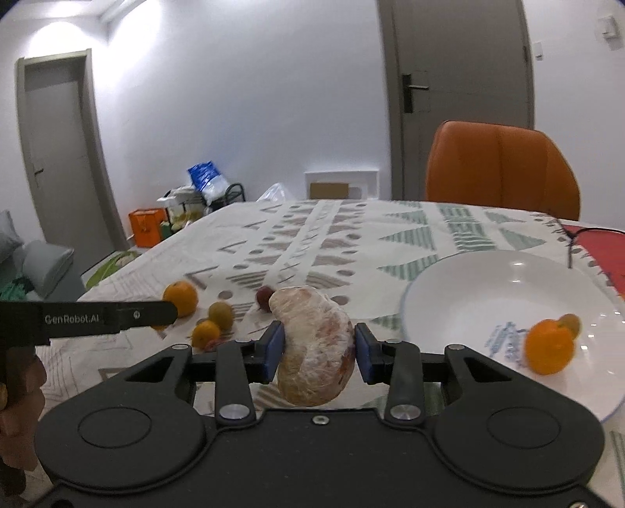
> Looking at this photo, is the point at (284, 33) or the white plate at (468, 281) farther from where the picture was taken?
The point at (284, 33) is further.
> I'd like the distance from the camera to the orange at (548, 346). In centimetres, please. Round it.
15 centimetres from the camera.
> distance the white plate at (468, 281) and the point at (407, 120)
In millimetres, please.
That's roughly 1485 millimetres.
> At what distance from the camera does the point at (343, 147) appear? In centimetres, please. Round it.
Approximately 163 centimetres.
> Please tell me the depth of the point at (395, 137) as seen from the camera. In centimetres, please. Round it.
Depth: 152 centimetres.
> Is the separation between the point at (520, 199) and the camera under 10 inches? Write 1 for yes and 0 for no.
0
